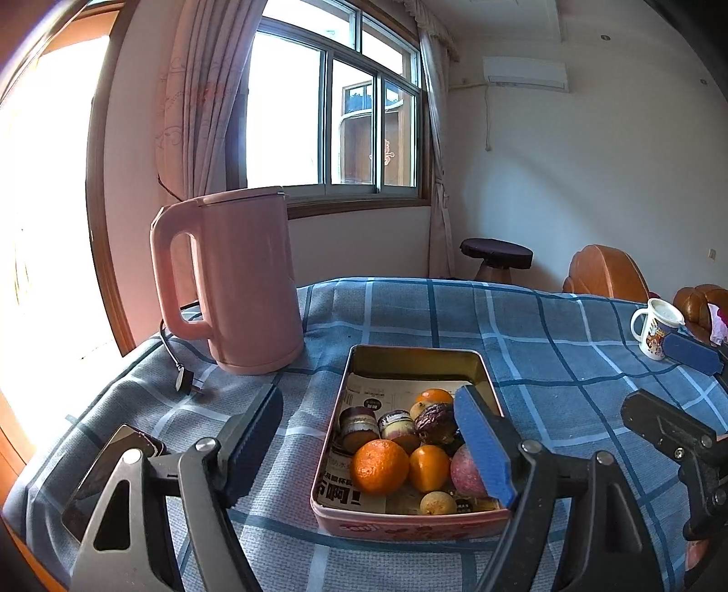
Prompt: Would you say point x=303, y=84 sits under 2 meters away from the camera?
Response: yes

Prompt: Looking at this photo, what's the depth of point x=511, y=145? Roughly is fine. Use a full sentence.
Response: Point x=511, y=145 lies at roughly 2.0 meters from the camera.

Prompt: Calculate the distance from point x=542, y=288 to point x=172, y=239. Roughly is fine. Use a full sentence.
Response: A string stretched from point x=542, y=288 to point x=172, y=239 would measure 2.8 meters.

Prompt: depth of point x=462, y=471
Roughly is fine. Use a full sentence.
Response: Looking through the camera, point x=462, y=471 is about 0.2 meters away.

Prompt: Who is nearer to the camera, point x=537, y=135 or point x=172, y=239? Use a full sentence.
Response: Point x=537, y=135 and point x=172, y=239 differ in depth, and the closer of them is point x=172, y=239.

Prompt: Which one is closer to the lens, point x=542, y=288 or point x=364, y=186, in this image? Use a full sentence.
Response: Looking at point x=542, y=288 and point x=364, y=186, what sits nearer the lens is point x=364, y=186.

